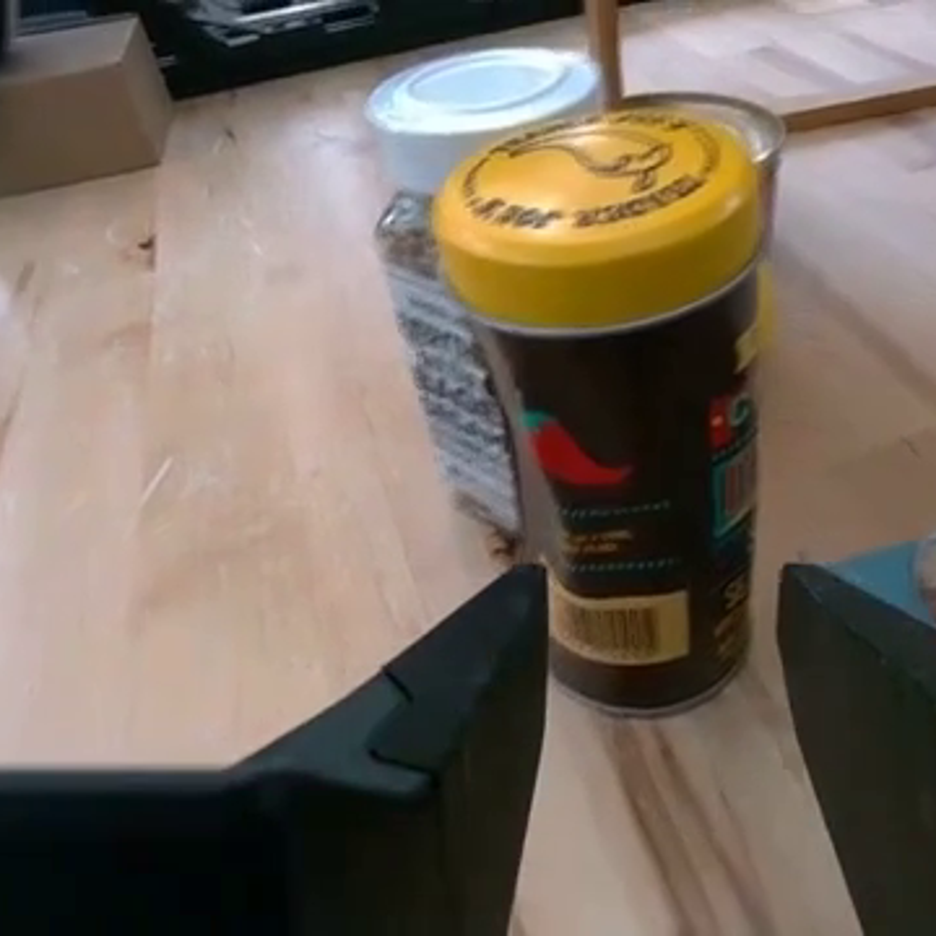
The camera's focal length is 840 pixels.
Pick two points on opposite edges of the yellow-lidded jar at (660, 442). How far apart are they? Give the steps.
Real size ≈ 11.2 cm
Endpoints: (573, 119), (725, 679)
Size in the image = sqrt((725 - 573)^2 + (679 - 119)^2) = 580 px
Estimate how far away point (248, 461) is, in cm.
25.0
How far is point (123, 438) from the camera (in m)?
0.26
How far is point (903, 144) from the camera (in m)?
0.37
